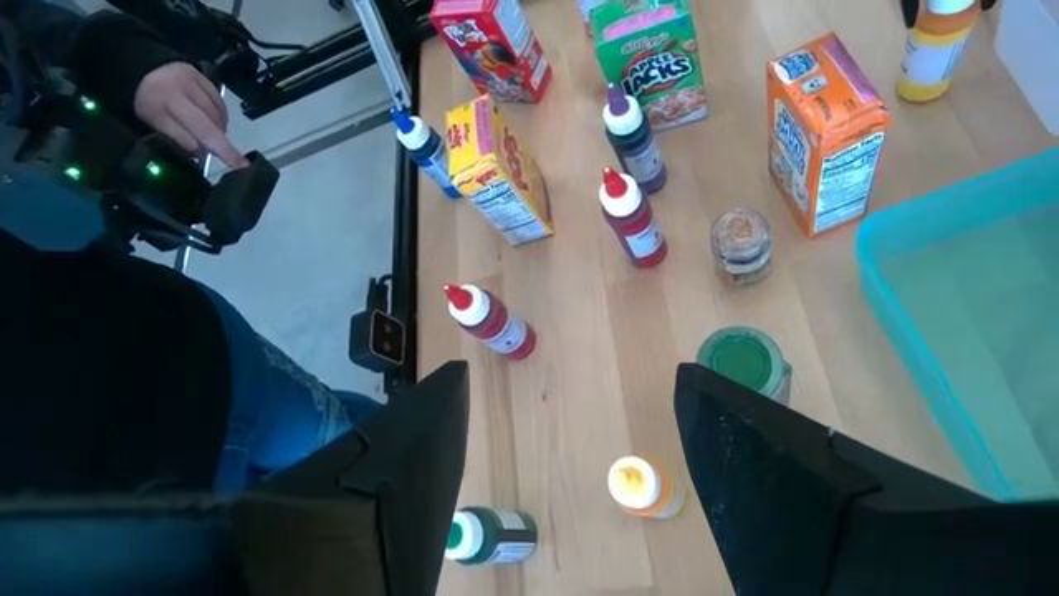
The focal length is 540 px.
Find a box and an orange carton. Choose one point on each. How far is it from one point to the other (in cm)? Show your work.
Box: pixel (493, 173), depth ≈ 40.8 cm
Orange carton: pixel (829, 116), depth ≈ 30.3 cm
Offset across the image ≈ 19.8 cm
Depth offset = 40.8 - 30.3 = 10.5 cm
Straight-line distance = √(offset across the image² + depth offset²) = √(19.8² + 10.5²) = 22.4 cm
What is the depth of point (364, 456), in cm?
6.7
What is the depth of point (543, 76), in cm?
56.6
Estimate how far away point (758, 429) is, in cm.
7.6
